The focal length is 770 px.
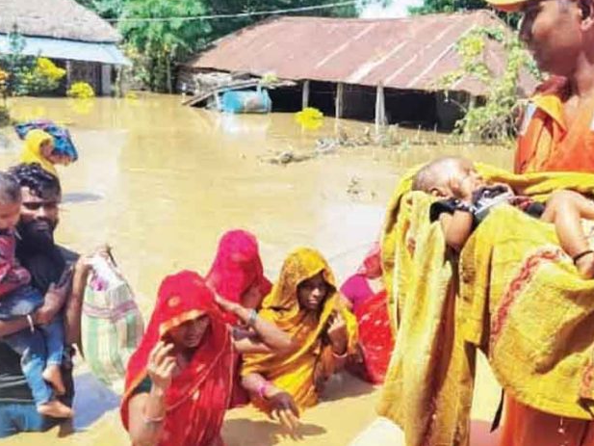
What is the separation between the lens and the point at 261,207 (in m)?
11.3

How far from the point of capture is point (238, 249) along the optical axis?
4.39m

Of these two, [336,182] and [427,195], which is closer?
[427,195]

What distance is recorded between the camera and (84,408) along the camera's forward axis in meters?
4.71

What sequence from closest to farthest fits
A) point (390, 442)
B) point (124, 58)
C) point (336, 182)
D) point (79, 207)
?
point (390, 442)
point (79, 207)
point (336, 182)
point (124, 58)

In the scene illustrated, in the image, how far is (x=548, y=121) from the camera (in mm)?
2222

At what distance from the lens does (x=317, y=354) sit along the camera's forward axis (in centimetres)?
472

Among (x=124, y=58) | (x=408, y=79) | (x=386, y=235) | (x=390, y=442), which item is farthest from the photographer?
(x=124, y=58)

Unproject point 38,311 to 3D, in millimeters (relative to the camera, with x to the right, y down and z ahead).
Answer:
(-1294, 446, 3934)

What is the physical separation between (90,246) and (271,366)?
4.80 m

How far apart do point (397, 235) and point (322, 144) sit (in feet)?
51.9

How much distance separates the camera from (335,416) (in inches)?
184

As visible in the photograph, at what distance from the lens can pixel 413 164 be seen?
16.0m

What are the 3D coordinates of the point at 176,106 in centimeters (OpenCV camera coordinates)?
(-423, -411, 2740)

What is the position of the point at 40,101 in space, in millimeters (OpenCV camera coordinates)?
(-8648, -4106, 26520)

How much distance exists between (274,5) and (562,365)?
32.6 meters

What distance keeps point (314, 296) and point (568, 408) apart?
2.77m

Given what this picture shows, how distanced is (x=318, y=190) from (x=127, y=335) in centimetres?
909

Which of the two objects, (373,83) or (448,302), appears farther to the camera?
(373,83)

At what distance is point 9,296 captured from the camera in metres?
3.90

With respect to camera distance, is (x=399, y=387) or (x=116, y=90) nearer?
(x=399, y=387)

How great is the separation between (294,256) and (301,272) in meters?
0.10

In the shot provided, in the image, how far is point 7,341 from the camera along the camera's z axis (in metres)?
4.03
